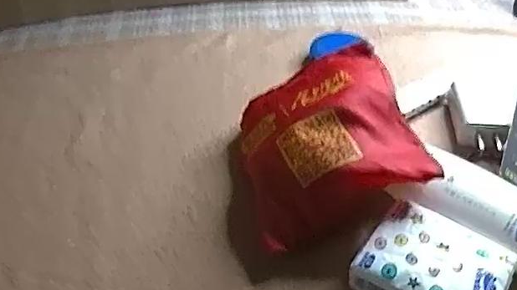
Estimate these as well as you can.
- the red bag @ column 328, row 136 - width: 9.0 cm.
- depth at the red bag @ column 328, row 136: 26.7 cm.
